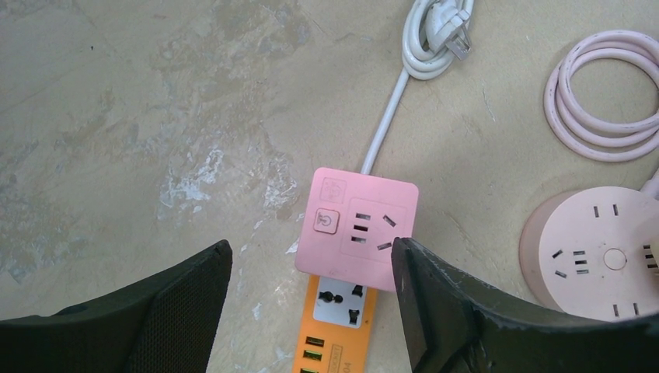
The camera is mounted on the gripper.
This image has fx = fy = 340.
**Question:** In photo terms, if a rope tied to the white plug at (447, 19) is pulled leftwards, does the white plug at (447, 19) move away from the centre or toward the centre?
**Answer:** Toward the centre.

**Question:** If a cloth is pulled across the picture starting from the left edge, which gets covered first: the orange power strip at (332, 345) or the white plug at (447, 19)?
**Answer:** The orange power strip.

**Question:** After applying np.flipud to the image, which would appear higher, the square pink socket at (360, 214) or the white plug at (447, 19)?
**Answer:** The square pink socket.

